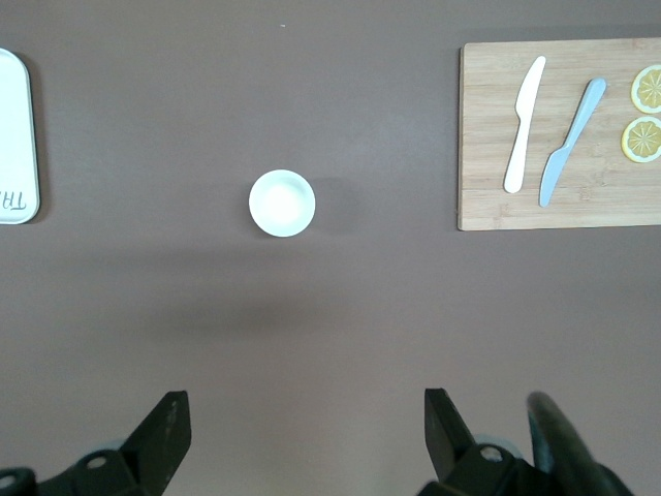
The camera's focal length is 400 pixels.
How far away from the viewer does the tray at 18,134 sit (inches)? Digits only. 20.4
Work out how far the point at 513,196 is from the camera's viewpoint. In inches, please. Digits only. 20.9
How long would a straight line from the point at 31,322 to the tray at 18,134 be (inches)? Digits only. 10.1
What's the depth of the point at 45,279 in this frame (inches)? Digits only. 21.7
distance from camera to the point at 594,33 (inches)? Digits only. 20.2
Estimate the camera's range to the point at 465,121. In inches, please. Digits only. 20.2
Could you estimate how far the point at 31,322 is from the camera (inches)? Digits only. 22.0
